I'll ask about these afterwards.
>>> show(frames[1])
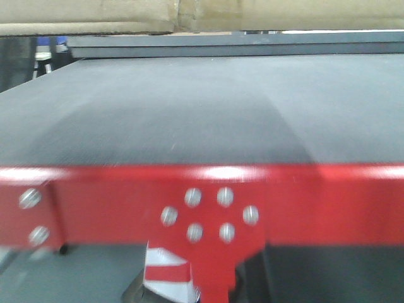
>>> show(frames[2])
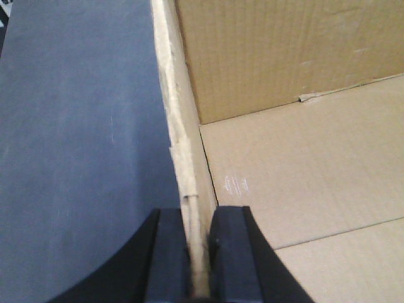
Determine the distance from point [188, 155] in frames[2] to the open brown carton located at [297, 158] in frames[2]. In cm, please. 23.1 centimetres
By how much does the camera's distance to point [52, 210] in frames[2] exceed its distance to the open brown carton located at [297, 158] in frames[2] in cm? 14.9 centimetres
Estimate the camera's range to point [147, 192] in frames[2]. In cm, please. 43.3 centimetres
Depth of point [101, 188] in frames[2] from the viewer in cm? 46.3 centimetres
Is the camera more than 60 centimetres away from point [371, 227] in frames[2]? nope
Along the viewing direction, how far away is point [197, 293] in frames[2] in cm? 8.5 centimetres
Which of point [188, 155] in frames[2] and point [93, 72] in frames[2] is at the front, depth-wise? point [188, 155] in frames[2]
